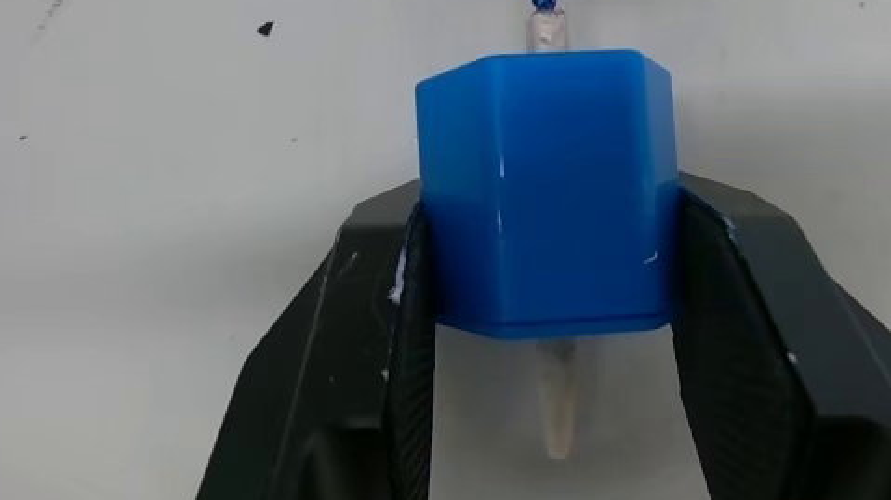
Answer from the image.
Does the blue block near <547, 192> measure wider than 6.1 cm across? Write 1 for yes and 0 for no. 0
